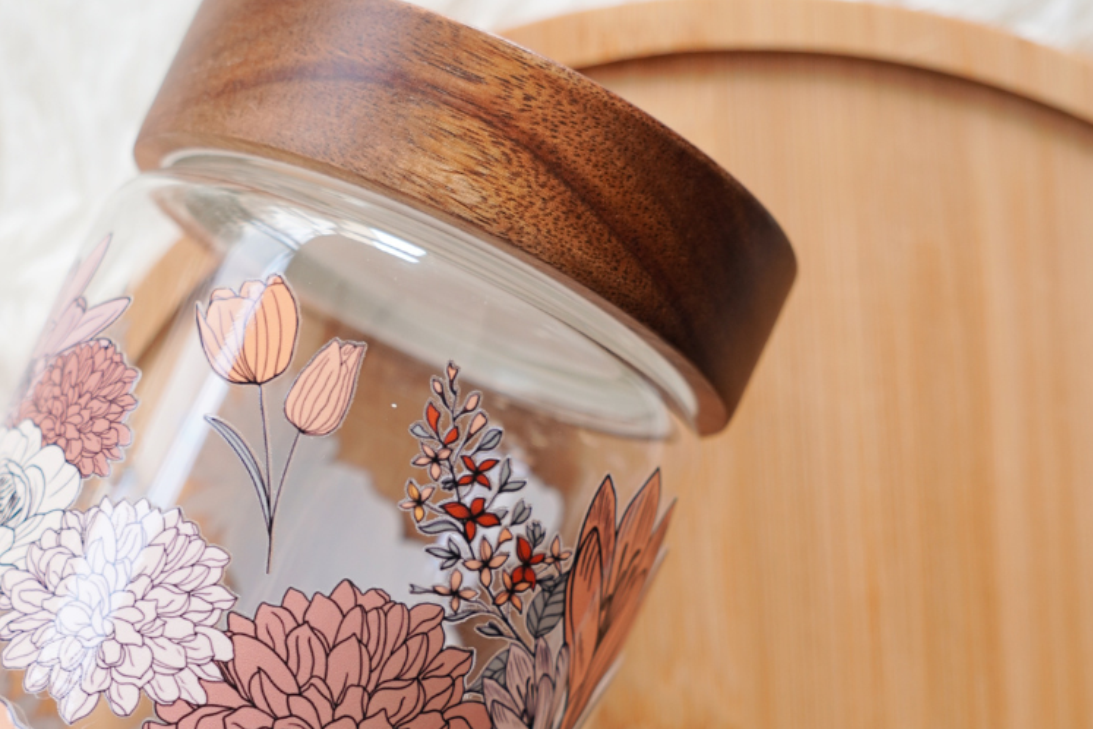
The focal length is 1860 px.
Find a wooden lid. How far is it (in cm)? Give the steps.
Pixel: (489, 155)
Opposite edges: (198, 22), (780, 294)
Span in the image = sqrt((780 - 198)^2 + (294 - 22)^2) = 642 px
Real span ≈ 7.8 cm
Distance = focal length * real span / span in the image = 1860 * 7.8 / 642 = 22.6 cm
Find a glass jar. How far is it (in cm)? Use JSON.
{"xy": [283, 606], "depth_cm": 22.5}
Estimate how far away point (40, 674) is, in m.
0.230
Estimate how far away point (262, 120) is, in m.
0.232
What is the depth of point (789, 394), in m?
0.292
